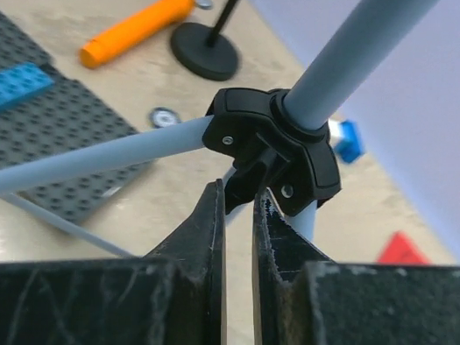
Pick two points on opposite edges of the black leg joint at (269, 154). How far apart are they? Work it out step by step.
Physical size: about 4.9 cm
Edge pixels: (254, 89), (284, 213)
Apparent size = sqrt((284 - 254)^2 + (213 - 89)^2) = 128 px
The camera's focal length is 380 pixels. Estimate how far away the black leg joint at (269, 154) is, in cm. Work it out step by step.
Depth = focal length * physical size / apparent size = 380 * 4.9 / 128 = 14.5 cm
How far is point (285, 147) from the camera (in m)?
0.142
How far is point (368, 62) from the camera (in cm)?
12.1
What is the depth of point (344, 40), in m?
0.121
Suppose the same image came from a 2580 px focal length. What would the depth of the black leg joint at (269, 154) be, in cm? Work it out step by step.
Depth = focal length * physical size / apparent size = 2580 * 4.9 / 128 = 98.8 cm
